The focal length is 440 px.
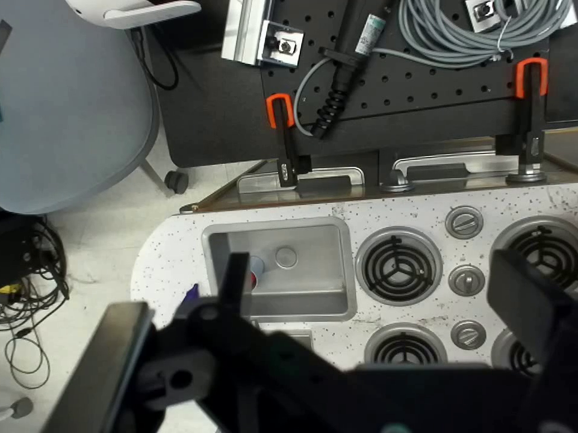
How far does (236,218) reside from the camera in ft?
2.44

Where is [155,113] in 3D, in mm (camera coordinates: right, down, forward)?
(-261, -201, 870)

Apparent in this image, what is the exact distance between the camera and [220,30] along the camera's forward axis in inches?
20.71

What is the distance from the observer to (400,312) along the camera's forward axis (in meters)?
0.70

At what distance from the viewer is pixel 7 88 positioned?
2.971ft

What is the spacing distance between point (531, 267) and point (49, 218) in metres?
1.72

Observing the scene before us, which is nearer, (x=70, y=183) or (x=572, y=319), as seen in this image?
(x=572, y=319)

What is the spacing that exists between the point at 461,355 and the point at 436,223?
225mm

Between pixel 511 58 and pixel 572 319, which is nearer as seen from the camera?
pixel 572 319

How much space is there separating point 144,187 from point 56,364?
90.9 centimetres

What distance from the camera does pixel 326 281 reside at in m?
0.80

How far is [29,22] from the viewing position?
2.814ft

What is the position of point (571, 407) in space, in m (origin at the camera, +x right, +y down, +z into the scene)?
(0.047, 0.032, 0.072)

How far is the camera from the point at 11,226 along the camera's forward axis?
1.44 metres

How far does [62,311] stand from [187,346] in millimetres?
1838

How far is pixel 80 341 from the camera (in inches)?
68.30

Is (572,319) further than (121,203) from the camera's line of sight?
No

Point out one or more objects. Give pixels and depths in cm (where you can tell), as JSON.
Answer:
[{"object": "bottle", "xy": [253, 281]}, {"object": "sink", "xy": [311, 283], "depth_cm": 80.7}]
